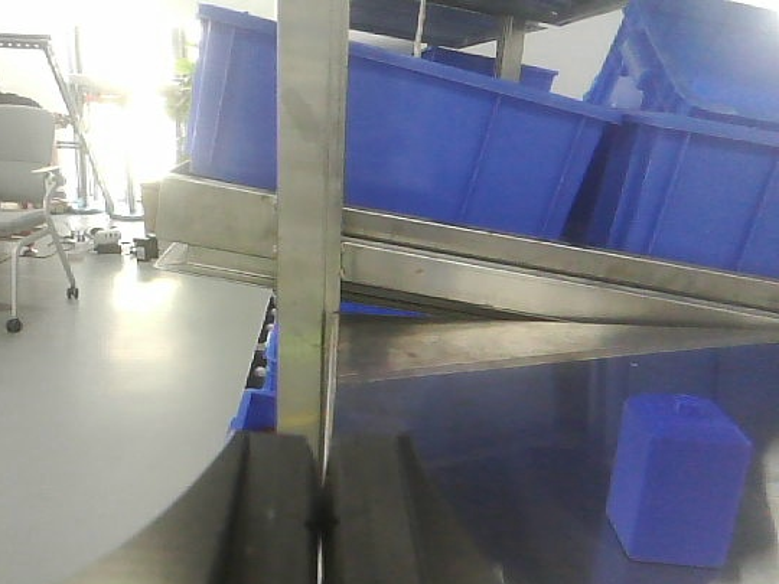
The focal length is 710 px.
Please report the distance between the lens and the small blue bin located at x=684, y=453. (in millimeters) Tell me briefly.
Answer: Measured from the camera, the small blue bin located at x=684, y=453 is 334 millimeters away.
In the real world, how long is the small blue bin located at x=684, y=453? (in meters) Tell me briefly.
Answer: Tip to tip, the small blue bin located at x=684, y=453 measures about 0.081 meters.
